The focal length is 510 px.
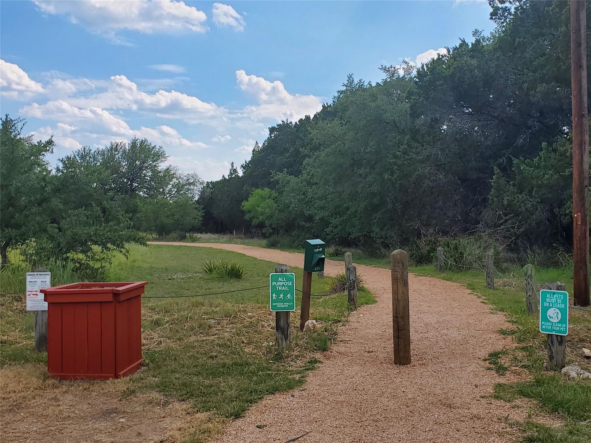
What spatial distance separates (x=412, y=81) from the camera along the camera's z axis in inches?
1154

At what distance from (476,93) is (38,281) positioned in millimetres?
20239

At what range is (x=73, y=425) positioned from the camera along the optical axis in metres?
4.84

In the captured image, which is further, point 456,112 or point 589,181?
point 456,112

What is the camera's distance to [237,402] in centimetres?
518

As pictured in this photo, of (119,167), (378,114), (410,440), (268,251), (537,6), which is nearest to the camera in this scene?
(410,440)

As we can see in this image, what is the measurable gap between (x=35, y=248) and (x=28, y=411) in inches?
289

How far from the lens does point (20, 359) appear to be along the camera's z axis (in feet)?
23.2

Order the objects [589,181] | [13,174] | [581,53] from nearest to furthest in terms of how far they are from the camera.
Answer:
[581,53] → [13,174] → [589,181]

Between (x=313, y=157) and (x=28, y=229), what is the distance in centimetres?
2337

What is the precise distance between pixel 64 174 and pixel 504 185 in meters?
15.3

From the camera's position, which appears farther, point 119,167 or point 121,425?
point 119,167

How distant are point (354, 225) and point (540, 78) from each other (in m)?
12.4

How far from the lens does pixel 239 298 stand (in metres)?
12.0

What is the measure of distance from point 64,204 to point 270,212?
3098cm

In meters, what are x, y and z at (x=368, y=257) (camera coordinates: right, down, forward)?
(3.80, 1.86, 26.83)

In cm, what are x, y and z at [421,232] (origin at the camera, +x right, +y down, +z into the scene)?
(549, 47, 2244)

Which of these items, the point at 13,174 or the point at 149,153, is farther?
the point at 149,153

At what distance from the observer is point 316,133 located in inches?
1196

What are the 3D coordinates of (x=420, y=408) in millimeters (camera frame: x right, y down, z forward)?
(1209, 1808, 4973)

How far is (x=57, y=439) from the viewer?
453 centimetres

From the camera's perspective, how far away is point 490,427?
4473mm

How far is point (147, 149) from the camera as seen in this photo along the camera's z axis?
203 feet
